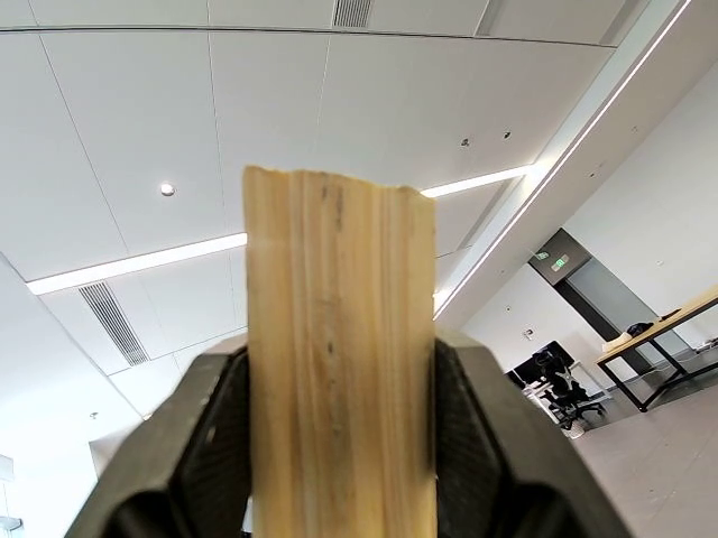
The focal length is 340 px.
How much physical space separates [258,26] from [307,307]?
5.527 feet

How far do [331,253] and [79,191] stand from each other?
1905mm

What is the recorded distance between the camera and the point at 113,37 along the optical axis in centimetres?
115.9

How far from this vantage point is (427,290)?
0.265 feet

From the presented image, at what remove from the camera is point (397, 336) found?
7.7 cm

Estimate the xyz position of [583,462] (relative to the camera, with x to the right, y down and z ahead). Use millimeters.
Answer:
(37, 26, 54)

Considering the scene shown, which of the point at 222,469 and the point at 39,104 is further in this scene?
the point at 39,104

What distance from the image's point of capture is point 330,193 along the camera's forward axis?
0.247ft

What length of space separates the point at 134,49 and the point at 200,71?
0.743ft

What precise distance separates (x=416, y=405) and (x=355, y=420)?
0.015m

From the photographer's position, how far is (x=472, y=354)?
73 mm

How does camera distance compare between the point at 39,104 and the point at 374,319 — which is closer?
the point at 374,319

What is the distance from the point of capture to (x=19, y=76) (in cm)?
111.6

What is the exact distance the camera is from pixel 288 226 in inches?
2.95

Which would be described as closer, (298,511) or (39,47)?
(298,511)

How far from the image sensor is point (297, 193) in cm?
7.5

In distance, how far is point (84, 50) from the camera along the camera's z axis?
114.9cm

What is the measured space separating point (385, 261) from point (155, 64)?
1.651 m

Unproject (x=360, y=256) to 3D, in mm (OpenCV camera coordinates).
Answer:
(2, -10, 76)

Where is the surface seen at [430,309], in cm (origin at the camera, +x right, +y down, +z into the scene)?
(1.8, 0.2, 8.1)

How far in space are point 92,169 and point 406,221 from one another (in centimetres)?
184.2
